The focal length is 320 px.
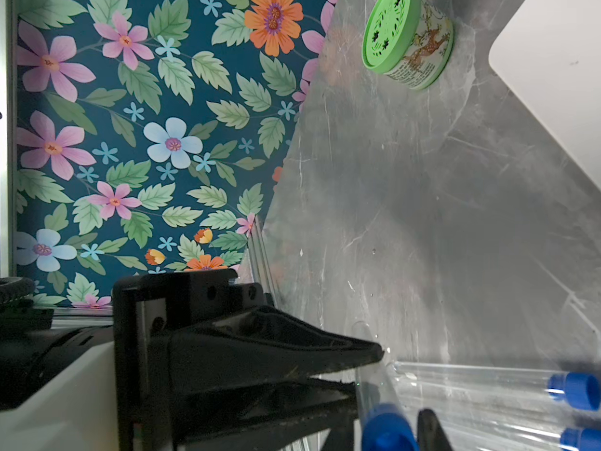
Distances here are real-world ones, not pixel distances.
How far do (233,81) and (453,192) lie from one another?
50.2 centimetres

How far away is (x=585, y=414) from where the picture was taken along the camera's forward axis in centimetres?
12.6

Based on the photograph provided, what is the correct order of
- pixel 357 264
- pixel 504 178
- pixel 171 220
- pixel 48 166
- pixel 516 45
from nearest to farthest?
1. pixel 516 45
2. pixel 504 178
3. pixel 357 264
4. pixel 48 166
5. pixel 171 220

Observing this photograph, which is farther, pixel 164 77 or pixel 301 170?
pixel 164 77

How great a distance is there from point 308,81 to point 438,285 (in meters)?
0.507

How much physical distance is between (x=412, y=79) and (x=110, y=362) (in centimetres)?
27.2

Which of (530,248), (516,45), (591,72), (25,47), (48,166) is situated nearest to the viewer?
(591,72)

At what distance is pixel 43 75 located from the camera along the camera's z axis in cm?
60.4

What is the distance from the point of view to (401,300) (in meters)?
0.263

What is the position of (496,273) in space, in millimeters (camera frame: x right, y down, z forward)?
(125, 28, 184)

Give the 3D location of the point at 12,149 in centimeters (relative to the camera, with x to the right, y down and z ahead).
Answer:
(-43.9, -10.8, 64.3)

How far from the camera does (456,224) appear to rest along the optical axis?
0.729 ft

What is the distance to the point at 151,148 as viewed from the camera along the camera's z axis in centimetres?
67.3

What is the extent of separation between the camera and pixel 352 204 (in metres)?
0.371

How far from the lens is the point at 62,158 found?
667 mm

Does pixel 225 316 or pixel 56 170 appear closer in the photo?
pixel 225 316

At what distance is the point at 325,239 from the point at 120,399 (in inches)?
11.66

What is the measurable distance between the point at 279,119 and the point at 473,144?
0.489 m

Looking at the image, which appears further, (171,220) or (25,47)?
(171,220)

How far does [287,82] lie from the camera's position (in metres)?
0.633

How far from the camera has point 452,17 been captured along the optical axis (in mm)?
268

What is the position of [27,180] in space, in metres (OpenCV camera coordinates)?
(-0.446, -0.067, 0.680)

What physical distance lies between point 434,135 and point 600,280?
16.6 cm
